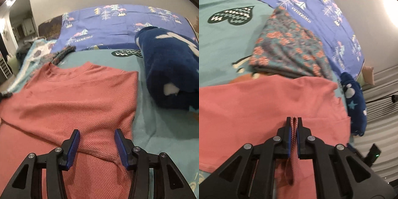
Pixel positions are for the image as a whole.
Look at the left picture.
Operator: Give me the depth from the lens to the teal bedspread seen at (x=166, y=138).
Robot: ~9.2 centimeters.
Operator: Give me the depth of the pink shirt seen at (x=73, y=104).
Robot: ~13.9 centimeters.
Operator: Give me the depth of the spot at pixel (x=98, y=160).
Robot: ~8.7 centimeters.
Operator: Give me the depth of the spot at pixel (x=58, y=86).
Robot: ~19.5 centimeters.
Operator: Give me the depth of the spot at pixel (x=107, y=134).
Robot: ~10.8 centimeters.
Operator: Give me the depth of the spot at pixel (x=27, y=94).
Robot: ~20.4 centimeters.
